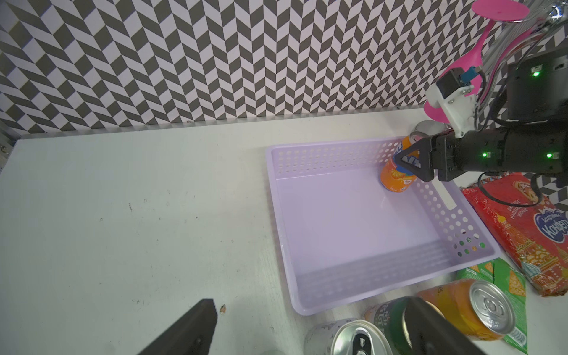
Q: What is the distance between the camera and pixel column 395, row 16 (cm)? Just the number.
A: 43.9
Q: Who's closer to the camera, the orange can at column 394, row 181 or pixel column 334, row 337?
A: pixel column 334, row 337
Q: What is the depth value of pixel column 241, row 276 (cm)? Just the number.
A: 31.5
